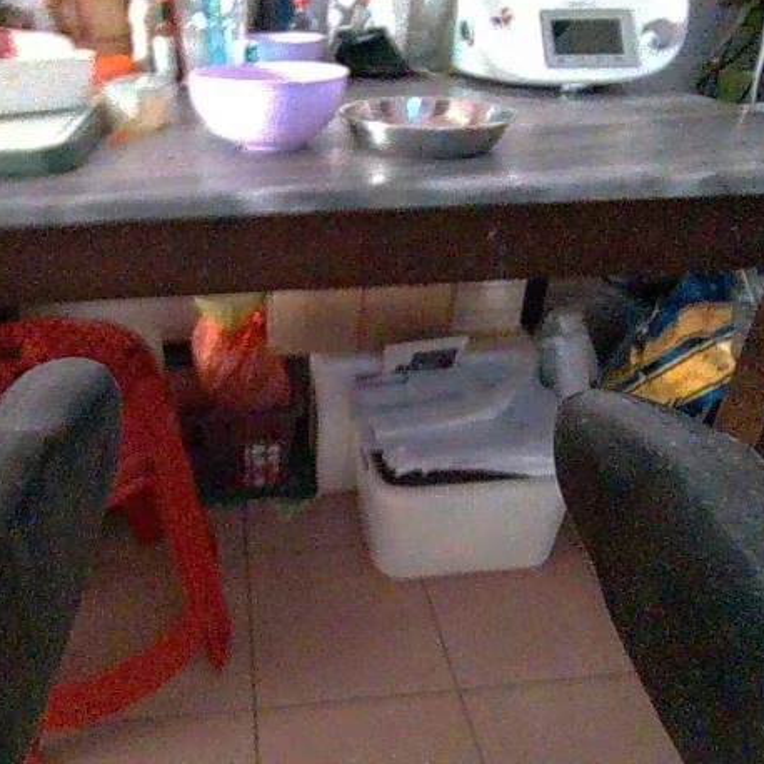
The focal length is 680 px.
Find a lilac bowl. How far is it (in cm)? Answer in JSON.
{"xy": [266, 102], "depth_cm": 51.8}
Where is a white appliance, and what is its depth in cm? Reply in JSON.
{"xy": [574, 22], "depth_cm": 80.8}
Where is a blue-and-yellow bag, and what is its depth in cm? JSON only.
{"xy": [673, 337], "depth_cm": 93.5}
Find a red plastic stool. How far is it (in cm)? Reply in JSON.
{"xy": [185, 531], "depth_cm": 80.4}
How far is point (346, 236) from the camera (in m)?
0.485
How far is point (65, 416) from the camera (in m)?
0.081
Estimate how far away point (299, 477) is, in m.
1.211
